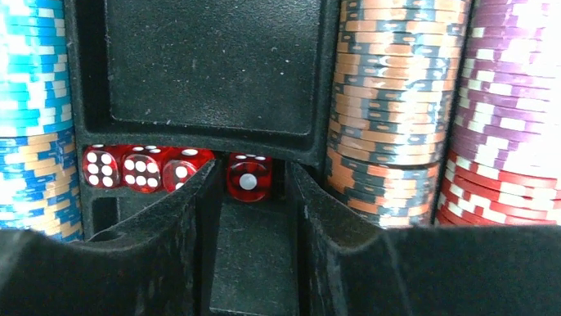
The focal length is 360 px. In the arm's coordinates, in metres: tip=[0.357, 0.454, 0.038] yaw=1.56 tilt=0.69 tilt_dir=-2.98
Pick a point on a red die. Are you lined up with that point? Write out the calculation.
Red die: at (249, 179)
Going straight down, the gripper lands at: (254, 167)
Error right in the picture ≈ -0.001 m
Error up in the picture ≈ -0.003 m
Picture right, in the arm's axes = (cos(yaw), sin(yaw)) = (cos(1.56), sin(1.56)) = (0.011, 1.000)
Picture up, in the arm's axes = (-sin(yaw), cos(yaw)) = (-1.000, 0.011)
Move = error right × picture right + error up × picture up = -0.001 × (0.011, 1.000) + (-0.003) × (-1.000, 0.011) = (0.003, -0.001) m
Target = tip + move = (0.357, 0.454) + (0.003, -0.001) = (0.360, 0.453) m
Distance to move = √(0.003² + (-0.001)²) = 0.003 m
Lined up (within 0.02 m)? 0.003 < 0.02, so yes
